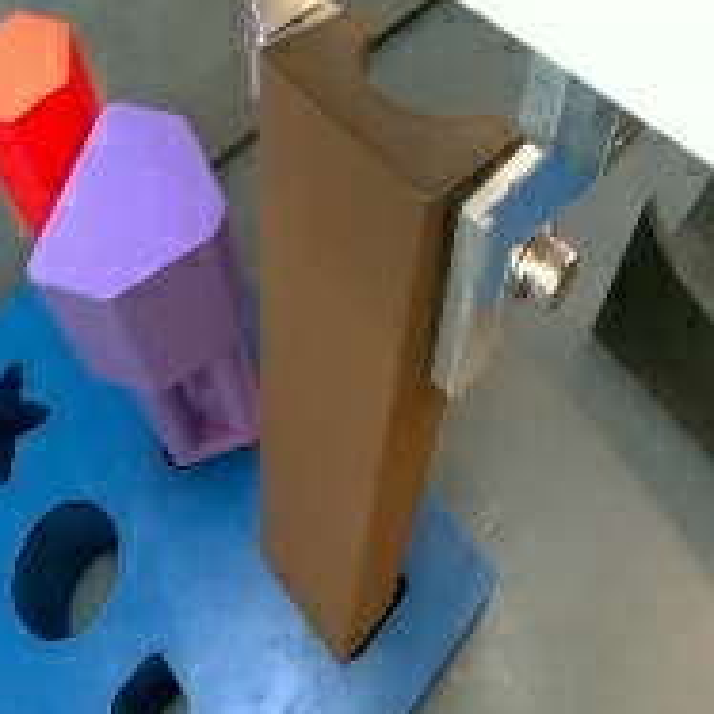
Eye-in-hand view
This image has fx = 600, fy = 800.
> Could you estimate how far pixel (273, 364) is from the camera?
The camera is 16.6 centimetres from pixel (273, 364).
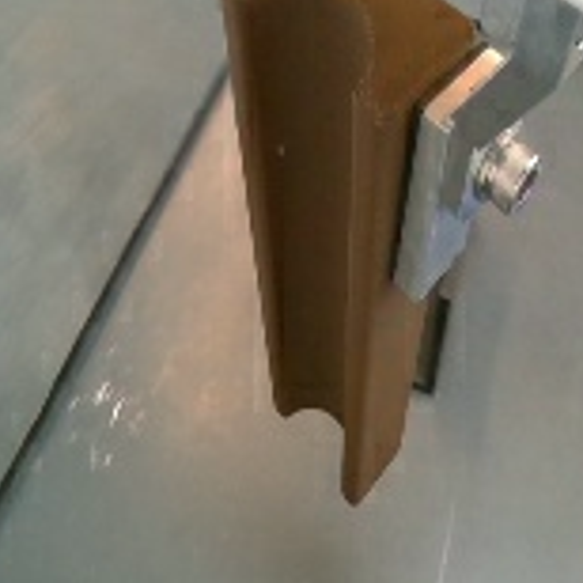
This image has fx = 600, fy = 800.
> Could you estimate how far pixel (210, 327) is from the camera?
The camera is 39.9 centimetres from pixel (210, 327).
